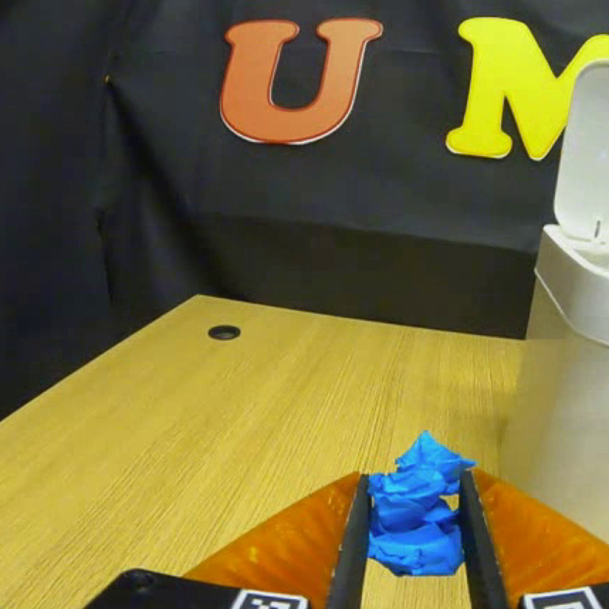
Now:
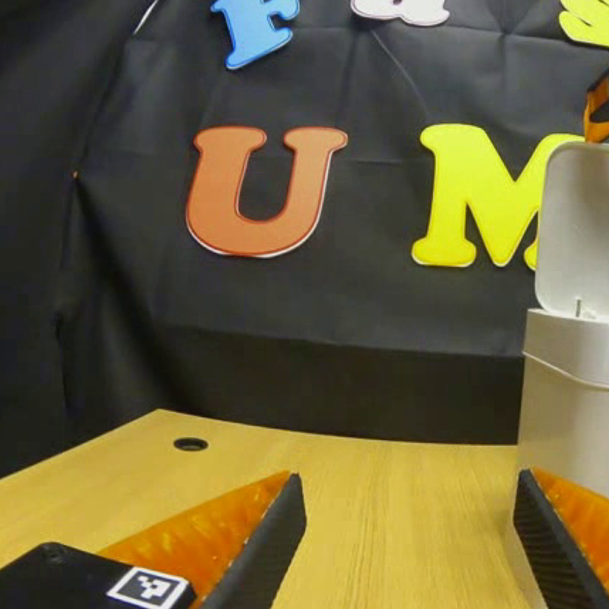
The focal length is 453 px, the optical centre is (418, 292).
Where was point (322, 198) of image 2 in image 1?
[356, 86]
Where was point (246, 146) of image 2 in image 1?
[278, 39]
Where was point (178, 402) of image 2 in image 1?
[214, 283]
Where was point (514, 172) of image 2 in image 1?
[556, 68]
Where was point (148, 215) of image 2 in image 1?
[182, 109]
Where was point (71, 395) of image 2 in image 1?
[113, 283]
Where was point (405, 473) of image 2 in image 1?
[422, 363]
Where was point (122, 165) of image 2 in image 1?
[153, 65]
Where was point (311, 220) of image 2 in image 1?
[345, 108]
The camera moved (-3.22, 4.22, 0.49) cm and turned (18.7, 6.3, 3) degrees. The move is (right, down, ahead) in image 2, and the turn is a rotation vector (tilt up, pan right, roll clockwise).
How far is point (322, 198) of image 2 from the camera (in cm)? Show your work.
Match in image 1: (356, 86)
Lens distortion: too large to triangulate
Estimated depth: about 74.6 cm
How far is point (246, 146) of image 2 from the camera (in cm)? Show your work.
Match in image 1: (278, 39)
Lens distortion: too large to triangulate
Estimated depth: about 74.7 cm
